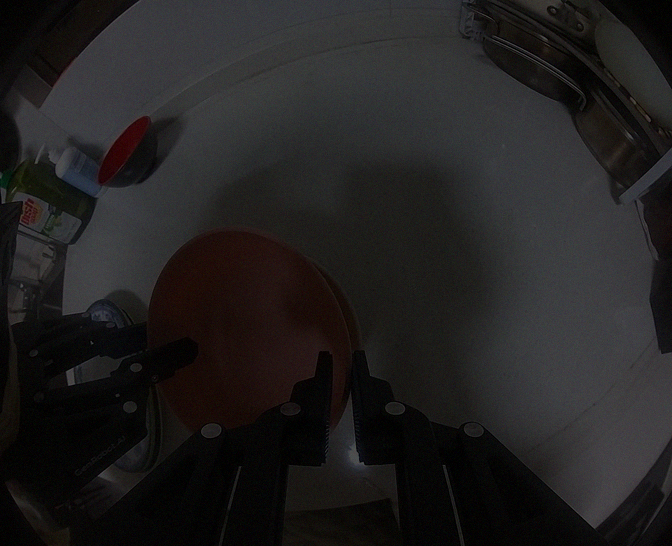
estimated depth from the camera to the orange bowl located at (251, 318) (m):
0.160
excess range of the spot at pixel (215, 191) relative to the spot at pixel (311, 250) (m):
0.033
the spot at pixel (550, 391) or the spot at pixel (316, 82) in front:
spot at pixel (550, 391)
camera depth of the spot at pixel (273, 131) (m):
0.249
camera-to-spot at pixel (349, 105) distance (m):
0.241
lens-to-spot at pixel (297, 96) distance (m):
0.259
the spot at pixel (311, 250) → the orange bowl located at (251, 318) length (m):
0.079
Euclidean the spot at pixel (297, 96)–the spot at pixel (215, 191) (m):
0.160
